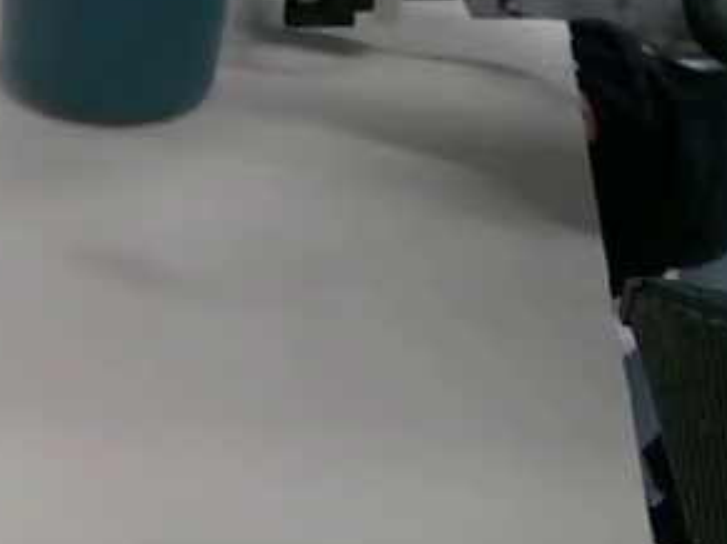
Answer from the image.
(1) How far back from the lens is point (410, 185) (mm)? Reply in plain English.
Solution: The depth of point (410, 185) is 324 mm.
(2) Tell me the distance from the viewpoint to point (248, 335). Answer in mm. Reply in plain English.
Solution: From the viewpoint of this photo, point (248, 335) is 249 mm away.
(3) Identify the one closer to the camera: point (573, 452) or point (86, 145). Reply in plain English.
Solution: Between point (573, 452) and point (86, 145), the one more in the foreground is point (573, 452).
